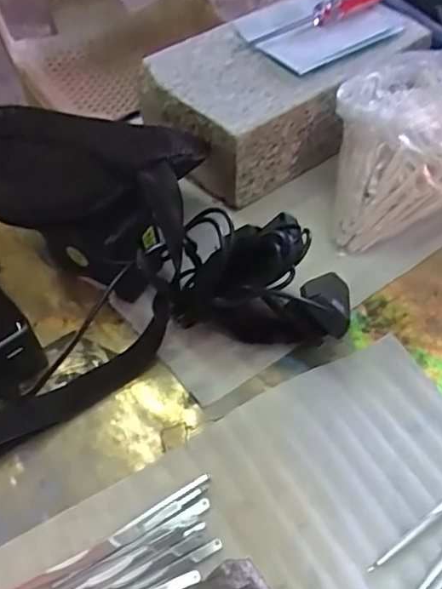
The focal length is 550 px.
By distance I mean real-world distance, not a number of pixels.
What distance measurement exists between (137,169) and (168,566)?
242mm

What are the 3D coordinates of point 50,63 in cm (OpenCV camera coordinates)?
(-28.8, -38.9, 95.9)

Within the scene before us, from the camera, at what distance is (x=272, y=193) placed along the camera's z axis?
0.51m

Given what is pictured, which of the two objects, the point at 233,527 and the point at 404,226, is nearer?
the point at 233,527

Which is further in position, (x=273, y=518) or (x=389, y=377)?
(x=389, y=377)

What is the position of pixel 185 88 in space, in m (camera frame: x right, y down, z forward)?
(-0.030, -0.170, 0.469)

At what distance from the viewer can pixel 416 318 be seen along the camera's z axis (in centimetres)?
41.8

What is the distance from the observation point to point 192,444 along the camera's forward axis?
353mm

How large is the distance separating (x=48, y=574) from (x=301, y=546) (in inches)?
5.76

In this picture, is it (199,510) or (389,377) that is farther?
(389,377)

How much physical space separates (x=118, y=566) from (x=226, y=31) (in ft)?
1.50

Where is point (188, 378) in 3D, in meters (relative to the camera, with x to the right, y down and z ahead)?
(-0.023, 0.060, 0.383)

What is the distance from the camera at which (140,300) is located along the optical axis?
0.43m

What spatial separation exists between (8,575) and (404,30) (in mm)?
541

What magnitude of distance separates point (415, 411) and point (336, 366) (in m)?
0.06

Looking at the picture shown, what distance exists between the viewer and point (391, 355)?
0.39 meters

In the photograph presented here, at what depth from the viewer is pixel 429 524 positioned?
0.32 meters

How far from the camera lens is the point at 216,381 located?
14.92 inches

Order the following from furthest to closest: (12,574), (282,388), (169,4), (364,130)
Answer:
1. (169,4)
2. (364,130)
3. (282,388)
4. (12,574)

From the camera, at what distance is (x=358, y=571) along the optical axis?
0.986 feet

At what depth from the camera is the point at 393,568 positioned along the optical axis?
30.2 cm

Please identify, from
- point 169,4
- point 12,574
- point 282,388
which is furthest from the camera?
point 169,4

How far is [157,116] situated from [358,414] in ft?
1.01
